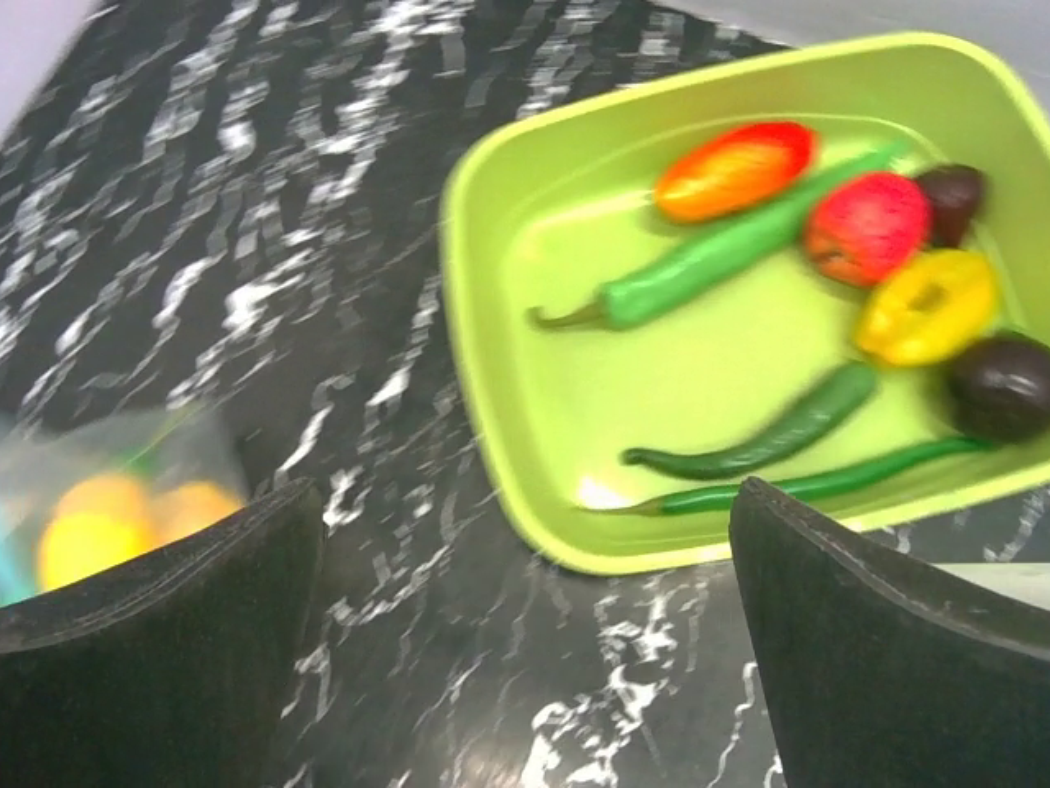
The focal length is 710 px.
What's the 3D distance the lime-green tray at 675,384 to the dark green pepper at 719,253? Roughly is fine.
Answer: Approx. 89mm
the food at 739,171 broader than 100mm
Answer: No
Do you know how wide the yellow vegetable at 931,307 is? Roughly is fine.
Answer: Approx. 57mm
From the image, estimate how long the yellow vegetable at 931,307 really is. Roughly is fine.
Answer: Approx. 90mm
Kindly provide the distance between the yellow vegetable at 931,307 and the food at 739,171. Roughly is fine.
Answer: Approx. 140mm
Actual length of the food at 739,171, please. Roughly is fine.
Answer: Approx. 109mm
